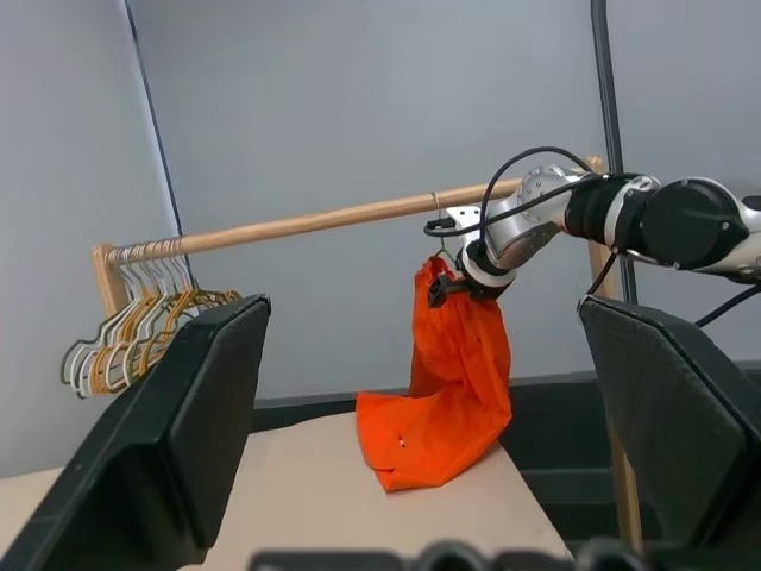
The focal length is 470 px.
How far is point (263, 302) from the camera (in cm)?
10.1
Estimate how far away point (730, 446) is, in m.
0.061
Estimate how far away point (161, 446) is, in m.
0.062
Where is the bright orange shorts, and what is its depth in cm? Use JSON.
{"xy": [446, 381], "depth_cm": 66.8}
